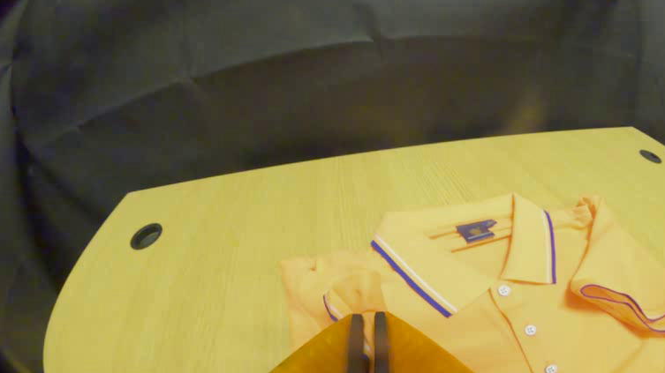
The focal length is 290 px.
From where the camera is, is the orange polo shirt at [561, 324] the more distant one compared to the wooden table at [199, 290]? No
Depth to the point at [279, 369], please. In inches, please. 3.3
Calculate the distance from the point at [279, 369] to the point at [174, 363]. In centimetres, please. 17.0
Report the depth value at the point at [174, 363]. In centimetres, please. 16.6
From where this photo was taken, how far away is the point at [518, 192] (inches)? 10.9
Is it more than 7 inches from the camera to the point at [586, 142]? Yes
